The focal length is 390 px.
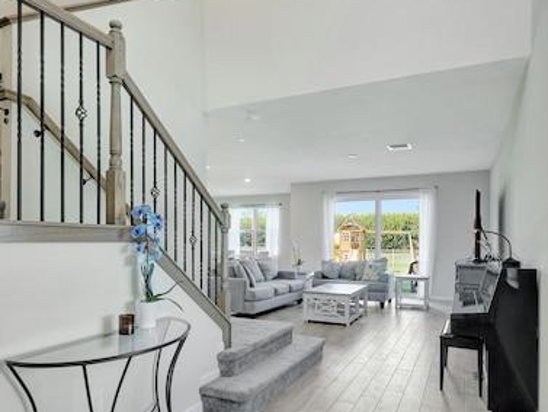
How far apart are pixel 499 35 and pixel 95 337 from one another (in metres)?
3.31

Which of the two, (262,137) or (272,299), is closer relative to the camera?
(262,137)

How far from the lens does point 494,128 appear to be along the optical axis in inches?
186

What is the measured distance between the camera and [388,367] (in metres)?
3.71

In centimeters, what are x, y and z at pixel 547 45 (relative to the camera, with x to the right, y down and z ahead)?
(156, -90, 233)

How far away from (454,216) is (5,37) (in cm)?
747

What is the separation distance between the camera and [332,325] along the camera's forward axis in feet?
18.5

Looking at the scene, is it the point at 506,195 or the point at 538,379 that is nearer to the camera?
the point at 538,379

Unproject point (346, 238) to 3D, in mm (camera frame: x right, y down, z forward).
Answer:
(1680, 768, 9024)

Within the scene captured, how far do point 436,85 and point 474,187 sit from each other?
5031mm

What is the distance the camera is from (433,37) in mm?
3172

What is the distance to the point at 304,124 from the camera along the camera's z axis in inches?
183

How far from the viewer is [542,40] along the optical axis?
2.45 m

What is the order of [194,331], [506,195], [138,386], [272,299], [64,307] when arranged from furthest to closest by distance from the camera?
[272,299] > [506,195] > [194,331] > [138,386] > [64,307]

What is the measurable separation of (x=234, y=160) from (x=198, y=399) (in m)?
4.64

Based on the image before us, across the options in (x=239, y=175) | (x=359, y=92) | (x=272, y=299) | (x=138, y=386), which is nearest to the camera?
(x=138, y=386)

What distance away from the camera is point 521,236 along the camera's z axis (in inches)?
127

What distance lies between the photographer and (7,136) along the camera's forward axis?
2.97m

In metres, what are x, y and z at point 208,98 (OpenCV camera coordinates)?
(-0.66, -1.07, 4.15)

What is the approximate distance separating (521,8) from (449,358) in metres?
3.19

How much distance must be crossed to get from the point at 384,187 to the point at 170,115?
5.82 meters

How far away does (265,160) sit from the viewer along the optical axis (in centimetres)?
680

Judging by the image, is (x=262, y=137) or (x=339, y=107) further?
(x=262, y=137)
